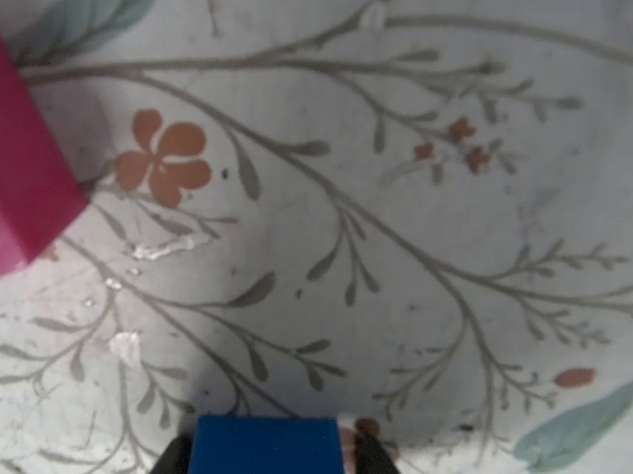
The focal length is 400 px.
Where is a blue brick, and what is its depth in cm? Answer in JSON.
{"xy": [261, 462], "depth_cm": 8.2}
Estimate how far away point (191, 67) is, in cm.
6.1
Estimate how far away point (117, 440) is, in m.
0.09
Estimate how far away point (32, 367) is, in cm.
8.5
